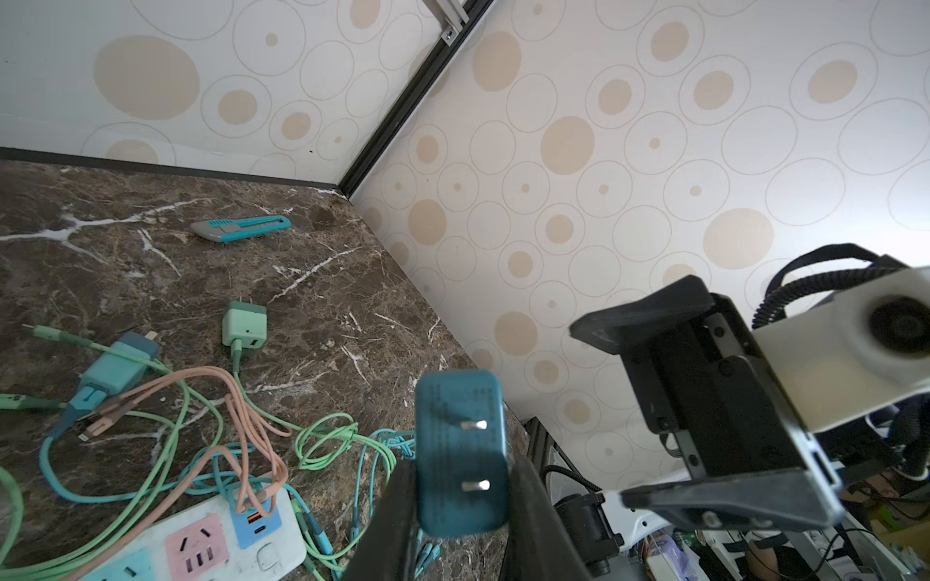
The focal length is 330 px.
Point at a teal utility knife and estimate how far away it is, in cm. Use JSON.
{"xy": [221, 231], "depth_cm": 44.3}
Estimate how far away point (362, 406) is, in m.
0.458
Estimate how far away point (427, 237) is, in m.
0.812
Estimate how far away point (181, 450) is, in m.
0.294
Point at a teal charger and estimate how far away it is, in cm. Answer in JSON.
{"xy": [463, 485], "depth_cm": 7.5}
